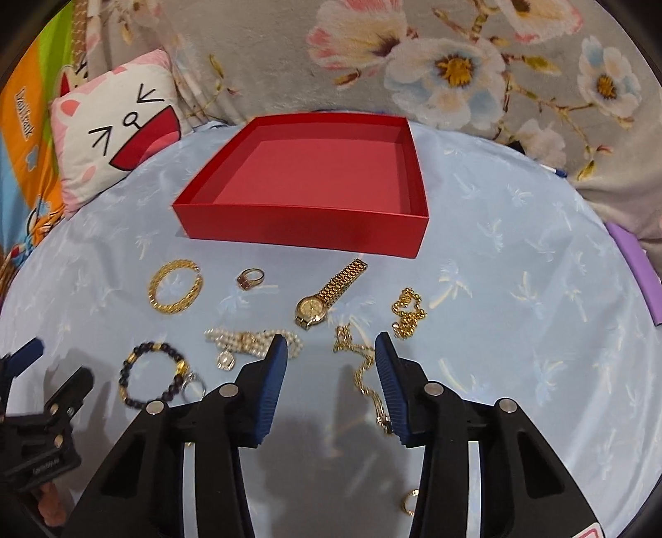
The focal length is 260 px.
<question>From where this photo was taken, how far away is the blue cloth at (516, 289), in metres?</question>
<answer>About 0.198 metres</answer>
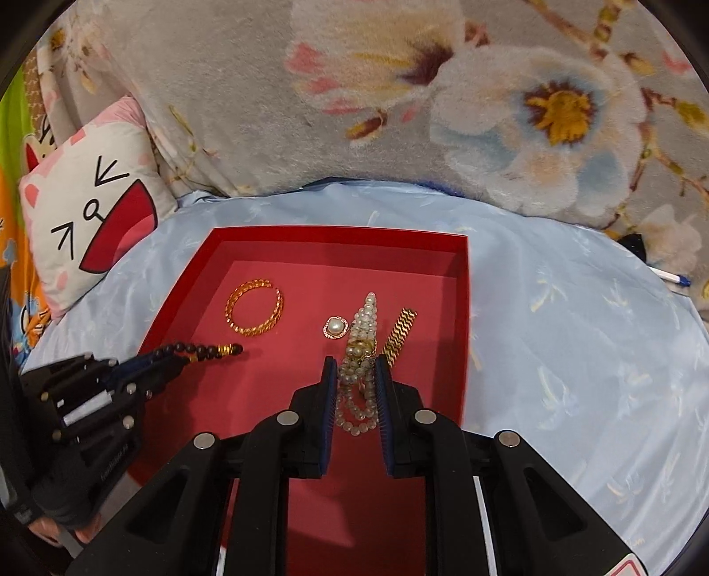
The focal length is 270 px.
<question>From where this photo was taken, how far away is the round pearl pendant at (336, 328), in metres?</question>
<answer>About 0.214 metres</answer>
